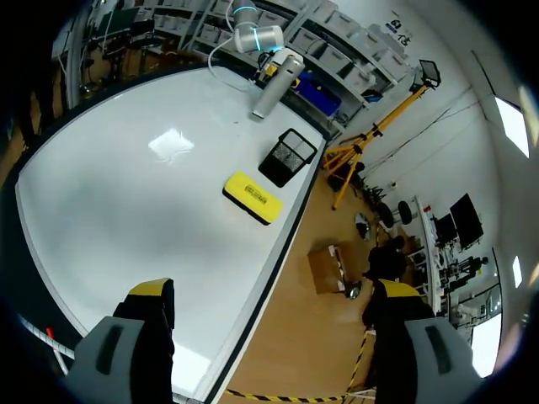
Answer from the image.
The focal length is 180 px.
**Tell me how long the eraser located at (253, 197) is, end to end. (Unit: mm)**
about 112mm

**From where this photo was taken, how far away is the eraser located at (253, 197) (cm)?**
about 31.3cm

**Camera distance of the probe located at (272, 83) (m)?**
about 0.360m

